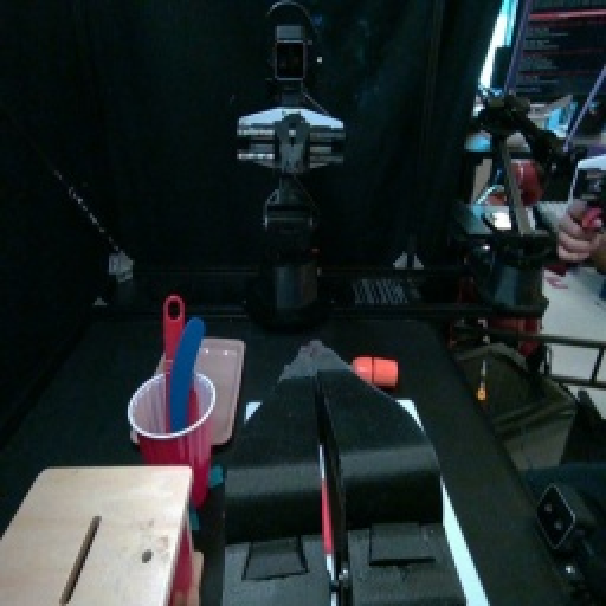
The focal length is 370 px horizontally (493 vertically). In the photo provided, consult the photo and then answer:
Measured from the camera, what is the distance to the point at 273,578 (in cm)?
6.6

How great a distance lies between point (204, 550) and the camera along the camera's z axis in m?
0.385

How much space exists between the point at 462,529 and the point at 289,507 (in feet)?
0.111

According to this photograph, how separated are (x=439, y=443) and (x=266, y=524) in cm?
3.7

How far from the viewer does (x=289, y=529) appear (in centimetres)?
7.0

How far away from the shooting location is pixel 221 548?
7.0cm

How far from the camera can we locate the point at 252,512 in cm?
7.0

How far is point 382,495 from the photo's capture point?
7.1 centimetres

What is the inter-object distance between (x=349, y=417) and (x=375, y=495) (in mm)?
21

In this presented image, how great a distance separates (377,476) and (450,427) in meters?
0.512

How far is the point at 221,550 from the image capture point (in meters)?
0.070

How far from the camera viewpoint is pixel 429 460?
7.3 centimetres

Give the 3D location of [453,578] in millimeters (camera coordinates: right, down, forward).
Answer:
(27, 37, 65)

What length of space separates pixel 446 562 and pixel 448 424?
0.513 metres

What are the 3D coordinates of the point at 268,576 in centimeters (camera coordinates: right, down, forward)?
(-0.6, 3.7, 6.6)

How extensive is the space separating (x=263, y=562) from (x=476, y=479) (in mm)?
477

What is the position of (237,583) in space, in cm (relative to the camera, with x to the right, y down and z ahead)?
(-1.2, 3.8, 6.5)

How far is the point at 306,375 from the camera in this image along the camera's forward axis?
0.117 m
